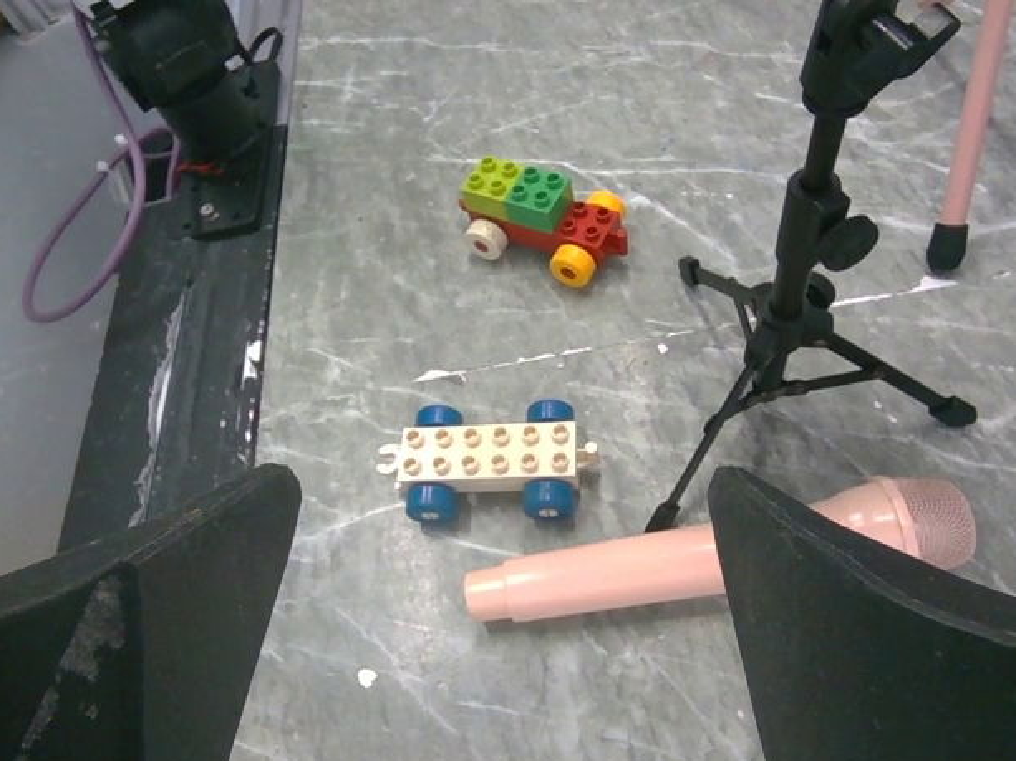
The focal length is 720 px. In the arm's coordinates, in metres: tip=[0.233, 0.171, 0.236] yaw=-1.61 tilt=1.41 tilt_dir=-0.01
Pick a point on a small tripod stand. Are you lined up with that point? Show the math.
Small tripod stand: pixel (870, 48)
Going straight down, the gripper lands at: (591, 676)
Gap right in the picture ≈ 0.103 m
Gap up in the picture ≈ 0.126 m
Picture right, in the arm's axes = (cos(yaw), sin(yaw)) = (cos(-1.61), sin(-1.61)) = (-0.039, -0.999)
Picture up, in the arm's axes = (-sin(yaw), cos(yaw)) = (0.999, -0.039)
Move = gap right × picture right + gap up × picture up = 0.103 × (-0.039, -0.999) + 0.126 × (0.999, -0.039) = (0.122, -0.108) m
Target = tip + move = (0.233, 0.171) + (0.122, -0.108) = (0.355, 0.063) m
Distance to move = √(0.122² + (-0.108)²) = 0.163 m
Lined up (within 0.02 m)? 0.163 ≥ 0.02, so no
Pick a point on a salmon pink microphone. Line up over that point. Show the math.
Salmon pink microphone: pixel (650, 567)
Going straight down, the gripper lands at: (591, 676)
Gap right in the picture ≈ 0.032 m
Gap up in the picture ≈ 0.042 m
Picture right, in the arm's axes = (cos(yaw), sin(yaw)) = (cos(-1.61), sin(-1.61)) = (-0.039, -0.999)
Picture up, in the arm's axes = (-sin(yaw), cos(yaw)) = (0.999, -0.039)
Move = gap right × picture right + gap up × picture up = 0.032 × (-0.039, -0.999) + 0.042 × (0.999, -0.039) = (0.041, -0.034) m
Target = tip + move = (0.233, 0.171) + (0.041, -0.034) = (0.274, 0.137) m
Distance to move = √(0.041² + (-0.034)²) = 0.053 m
Lined up before the move (within 0.02 m)? 0.053 ≥ 0.02, so no
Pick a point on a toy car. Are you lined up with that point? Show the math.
Toy car: pixel (519, 203)
Going straight down, the gripper lands at: (591, 676)
Gap right in the picture ≈ -0.030 m
Gap up in the picture ≈ 0.268 m
Picture right, in the arm's axes = (cos(yaw), sin(yaw)) = (cos(-1.61), sin(-1.61)) = (-0.039, -0.999)
Picture up, in the arm's axes = (-sin(yaw), cos(yaw)) = (0.999, -0.039)
Move = gap right × picture right + gap up × picture up = -0.030 × (-0.039, -0.999) + 0.268 × (0.999, -0.039) = (0.269, 0.020) m
Target = tip + move = (0.233, 0.171) + (0.269, 0.020) = (0.502, 0.191) m
Distance to move = √(0.269² + 0.020²) = 0.270 m
Lined up (within 0.02 m)? 0.270 ≥ 0.02, so no
